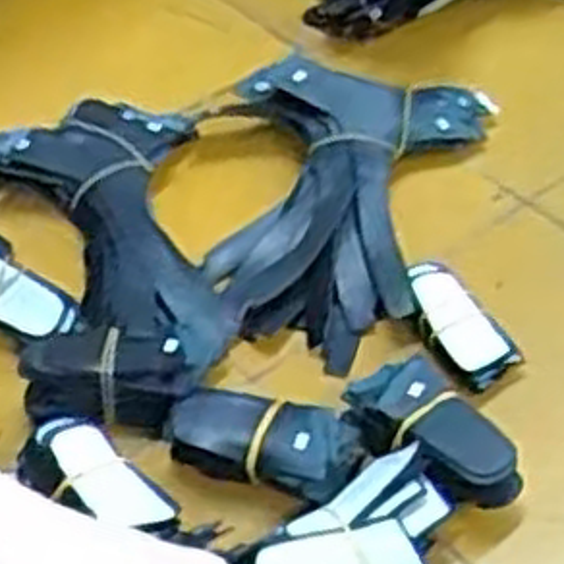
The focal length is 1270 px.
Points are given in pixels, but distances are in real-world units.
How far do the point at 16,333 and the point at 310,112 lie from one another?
0.667ft

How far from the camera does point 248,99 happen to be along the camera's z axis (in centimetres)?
74.3

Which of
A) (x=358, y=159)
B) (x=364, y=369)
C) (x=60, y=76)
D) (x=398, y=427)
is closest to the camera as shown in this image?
(x=398, y=427)

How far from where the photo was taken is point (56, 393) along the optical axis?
2.016 ft

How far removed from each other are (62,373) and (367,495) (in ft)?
0.522

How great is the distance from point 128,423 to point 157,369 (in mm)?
29

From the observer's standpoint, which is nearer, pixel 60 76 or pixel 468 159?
pixel 468 159

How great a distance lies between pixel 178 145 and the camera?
2.427 feet

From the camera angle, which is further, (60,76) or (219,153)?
(60,76)

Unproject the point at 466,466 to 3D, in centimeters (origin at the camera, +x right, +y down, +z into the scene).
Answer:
(8.1, 8.1, 54.9)

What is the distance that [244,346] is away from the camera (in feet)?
2.138

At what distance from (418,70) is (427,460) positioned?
0.305 metres

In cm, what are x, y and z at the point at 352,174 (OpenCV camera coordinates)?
(3.9, -5.7, 69.7)

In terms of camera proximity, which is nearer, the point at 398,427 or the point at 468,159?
the point at 398,427

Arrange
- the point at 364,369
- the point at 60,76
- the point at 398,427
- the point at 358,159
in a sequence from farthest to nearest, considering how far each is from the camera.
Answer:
the point at 60,76 > the point at 358,159 > the point at 364,369 > the point at 398,427

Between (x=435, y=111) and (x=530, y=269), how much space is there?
12.3cm

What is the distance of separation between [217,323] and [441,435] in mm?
142

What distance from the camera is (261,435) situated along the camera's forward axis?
0.578 meters

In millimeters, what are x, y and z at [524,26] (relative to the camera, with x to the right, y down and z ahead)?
(152, -160, 804)

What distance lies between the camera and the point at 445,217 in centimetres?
70.0

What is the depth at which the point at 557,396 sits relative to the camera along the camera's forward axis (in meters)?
0.611

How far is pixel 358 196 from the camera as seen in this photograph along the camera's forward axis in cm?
68.5

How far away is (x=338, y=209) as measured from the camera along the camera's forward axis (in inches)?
26.90
